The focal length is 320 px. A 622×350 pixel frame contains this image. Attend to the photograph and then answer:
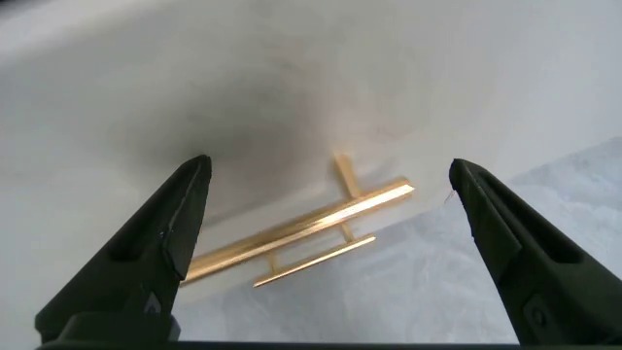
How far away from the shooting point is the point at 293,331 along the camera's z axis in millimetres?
554

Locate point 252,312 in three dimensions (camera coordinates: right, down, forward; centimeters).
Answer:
(-10.5, 25.0, 57.4)

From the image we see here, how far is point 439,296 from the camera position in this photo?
1.773 feet

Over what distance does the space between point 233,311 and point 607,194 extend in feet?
2.278

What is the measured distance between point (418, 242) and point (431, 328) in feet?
0.459

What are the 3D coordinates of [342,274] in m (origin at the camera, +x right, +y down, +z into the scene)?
(0.058, 0.181, 0.573)

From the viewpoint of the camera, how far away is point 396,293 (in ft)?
1.808

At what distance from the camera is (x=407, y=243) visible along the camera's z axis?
22.14 inches

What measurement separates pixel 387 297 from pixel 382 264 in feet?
0.182

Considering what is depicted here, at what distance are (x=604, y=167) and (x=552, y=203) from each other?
0.389 feet

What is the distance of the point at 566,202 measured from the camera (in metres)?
0.560

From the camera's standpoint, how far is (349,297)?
55.9 centimetres

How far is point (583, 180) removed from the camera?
56.8 cm

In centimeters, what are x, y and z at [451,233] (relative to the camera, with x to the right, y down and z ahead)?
(25.1, 10.7, 56.6)

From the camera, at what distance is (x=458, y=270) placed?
0.549 m

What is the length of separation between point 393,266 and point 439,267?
0.260ft

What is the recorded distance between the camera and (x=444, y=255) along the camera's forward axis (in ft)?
1.834

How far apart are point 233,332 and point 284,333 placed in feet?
0.305
